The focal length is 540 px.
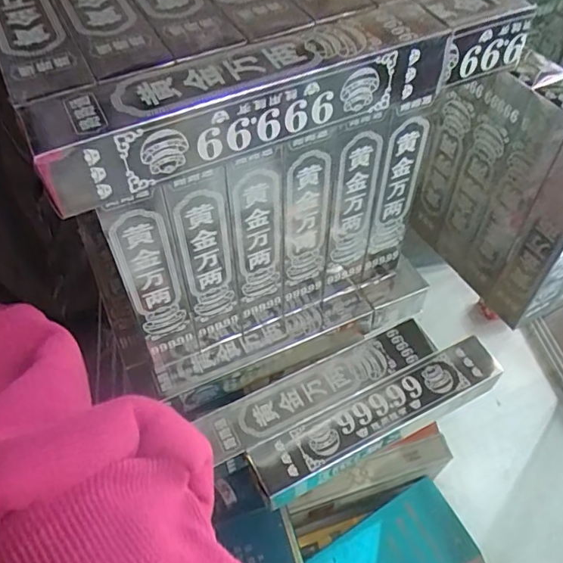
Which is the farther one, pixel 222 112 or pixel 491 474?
pixel 491 474

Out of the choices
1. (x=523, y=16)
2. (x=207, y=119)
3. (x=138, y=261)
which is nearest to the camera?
(x=207, y=119)

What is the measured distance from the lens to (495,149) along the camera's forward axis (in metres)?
0.46

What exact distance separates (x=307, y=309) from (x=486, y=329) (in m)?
0.40

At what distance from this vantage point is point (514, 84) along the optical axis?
0.47 meters

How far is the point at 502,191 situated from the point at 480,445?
0.37 metres

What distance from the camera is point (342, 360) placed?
1.558 feet

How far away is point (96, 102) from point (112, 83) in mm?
18

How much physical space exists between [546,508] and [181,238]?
0.56 metres

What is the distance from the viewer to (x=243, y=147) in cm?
29.3

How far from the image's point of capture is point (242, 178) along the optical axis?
1.160 ft

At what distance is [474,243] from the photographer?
1.755 feet

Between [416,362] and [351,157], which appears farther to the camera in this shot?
[416,362]

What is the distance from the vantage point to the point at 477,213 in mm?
516

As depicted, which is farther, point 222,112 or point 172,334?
point 172,334

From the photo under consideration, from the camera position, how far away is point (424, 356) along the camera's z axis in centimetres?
48.0

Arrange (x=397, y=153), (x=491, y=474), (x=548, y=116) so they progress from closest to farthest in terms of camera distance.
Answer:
(x=397, y=153), (x=548, y=116), (x=491, y=474)

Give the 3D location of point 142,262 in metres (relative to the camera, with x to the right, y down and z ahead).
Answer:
(-0.095, -0.013, 0.370)

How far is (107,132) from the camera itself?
0.25 m

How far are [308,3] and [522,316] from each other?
348 millimetres

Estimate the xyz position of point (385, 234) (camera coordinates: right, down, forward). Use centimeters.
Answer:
(9.2, -4.2, 47.7)

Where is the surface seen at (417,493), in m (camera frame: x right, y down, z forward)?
(0.153, 0.239, 0.613)
